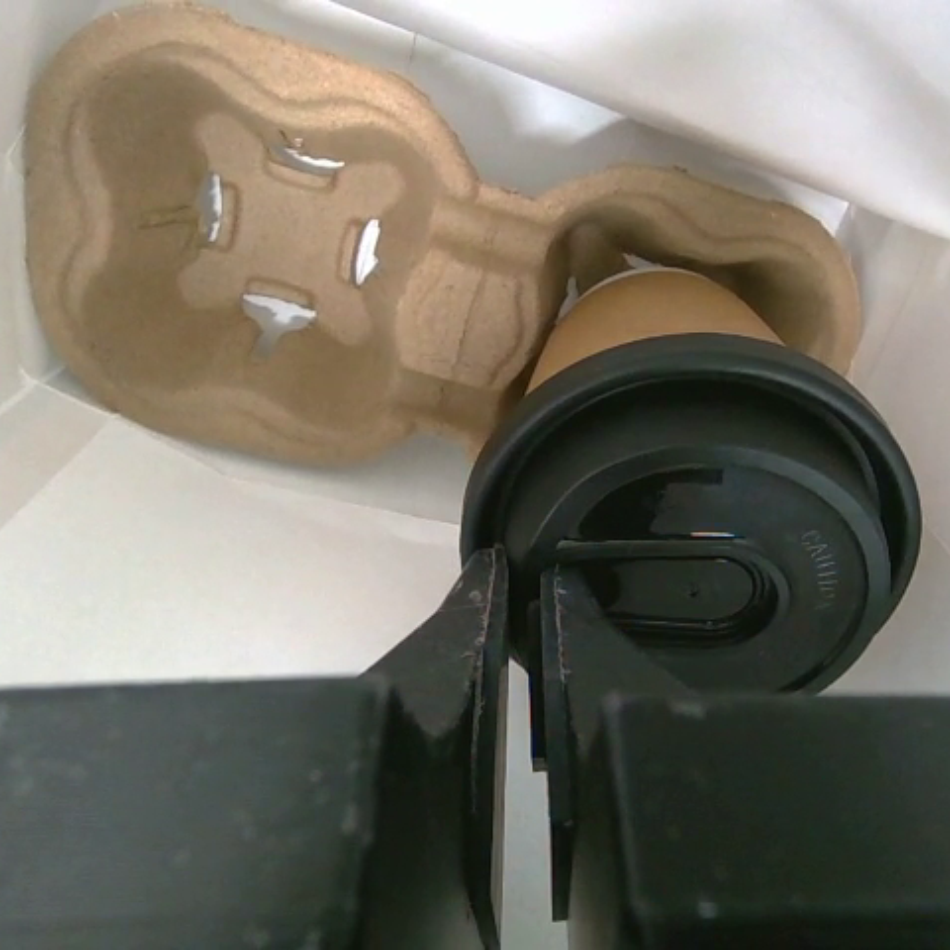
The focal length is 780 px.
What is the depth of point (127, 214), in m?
0.189
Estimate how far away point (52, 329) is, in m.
0.193
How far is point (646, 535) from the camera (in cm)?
13.8
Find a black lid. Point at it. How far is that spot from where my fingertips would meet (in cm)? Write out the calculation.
Where the fingertips would meet: at (528, 567), depth ≈ 14.9 cm
Black lid: at (727, 493), depth ≈ 13.3 cm
Ahead = object depth - fingertip depth = 13.3 - 14.9 = -1.6 cm
Right of the fingertips ≈ 3.4 cm
Down from the fingertips ≈ -1.5 cm
Straight-line distance = sqrt(ahead^2 + right^2 + down^2) = sqrt((-1.6)^2 + 3.4^2 + (-1.5)^2) = 4.0 cm
